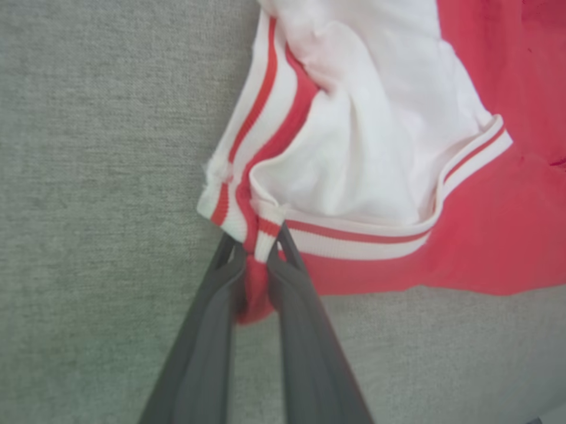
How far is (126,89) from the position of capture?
0.363 ft

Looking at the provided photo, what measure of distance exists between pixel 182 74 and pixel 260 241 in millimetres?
83

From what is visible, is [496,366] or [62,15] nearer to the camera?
[62,15]

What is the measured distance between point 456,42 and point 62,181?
8.42 inches

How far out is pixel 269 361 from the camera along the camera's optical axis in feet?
0.415

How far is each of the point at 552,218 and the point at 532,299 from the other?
5.8cm

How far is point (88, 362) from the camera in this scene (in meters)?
0.103

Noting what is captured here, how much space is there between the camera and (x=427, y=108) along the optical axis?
0.118 m

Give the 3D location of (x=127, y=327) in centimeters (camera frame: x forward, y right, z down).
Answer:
(10.7, -5.9, 4.4)

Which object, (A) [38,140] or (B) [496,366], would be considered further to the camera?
(B) [496,366]

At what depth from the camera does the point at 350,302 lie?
5.57 inches

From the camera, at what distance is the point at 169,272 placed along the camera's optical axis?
113 mm

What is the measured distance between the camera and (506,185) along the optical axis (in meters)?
0.159

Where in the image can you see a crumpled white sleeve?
(378, 146)

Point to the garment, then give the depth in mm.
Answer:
(513, 247), 163 mm

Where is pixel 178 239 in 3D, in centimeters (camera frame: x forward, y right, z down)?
(11.4, -4.2, 1.1)

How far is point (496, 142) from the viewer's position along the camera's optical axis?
0.139m

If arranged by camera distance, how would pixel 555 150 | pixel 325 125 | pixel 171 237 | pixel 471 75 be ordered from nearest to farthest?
pixel 325 125
pixel 171 237
pixel 471 75
pixel 555 150

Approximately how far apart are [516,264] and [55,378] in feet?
0.742
